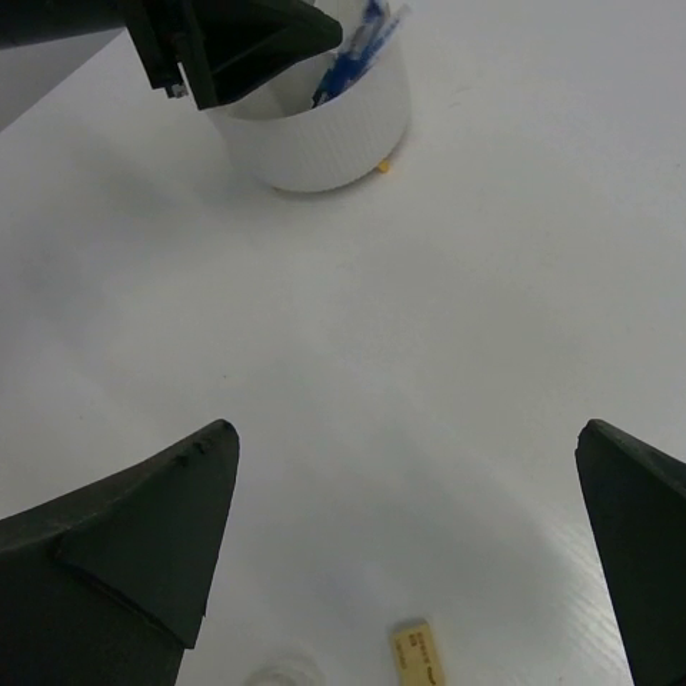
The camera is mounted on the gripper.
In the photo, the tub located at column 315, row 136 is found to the left of the gripper.
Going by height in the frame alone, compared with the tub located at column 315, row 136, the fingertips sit lower.
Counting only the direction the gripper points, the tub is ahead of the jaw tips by 27.0 cm.
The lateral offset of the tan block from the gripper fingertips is 0.2 cm right.
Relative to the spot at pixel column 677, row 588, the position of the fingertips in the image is higher.
